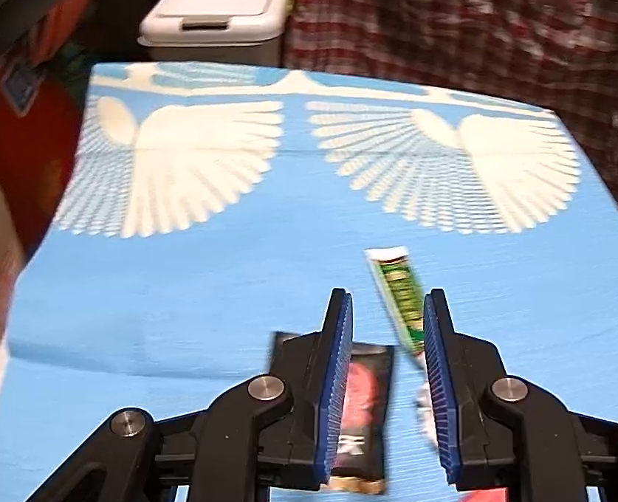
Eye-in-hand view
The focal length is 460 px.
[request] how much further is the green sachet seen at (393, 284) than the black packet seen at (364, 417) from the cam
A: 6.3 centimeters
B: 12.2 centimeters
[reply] A
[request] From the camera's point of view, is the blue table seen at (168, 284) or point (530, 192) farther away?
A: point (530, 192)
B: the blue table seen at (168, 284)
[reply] A
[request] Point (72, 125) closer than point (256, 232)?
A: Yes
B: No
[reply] B
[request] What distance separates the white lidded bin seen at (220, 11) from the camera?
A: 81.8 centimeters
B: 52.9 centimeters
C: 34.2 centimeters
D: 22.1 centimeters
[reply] B
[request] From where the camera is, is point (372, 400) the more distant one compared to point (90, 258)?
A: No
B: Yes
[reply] A
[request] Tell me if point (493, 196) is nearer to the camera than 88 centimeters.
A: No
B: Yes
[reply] B
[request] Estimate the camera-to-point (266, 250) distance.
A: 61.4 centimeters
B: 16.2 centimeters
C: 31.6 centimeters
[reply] C
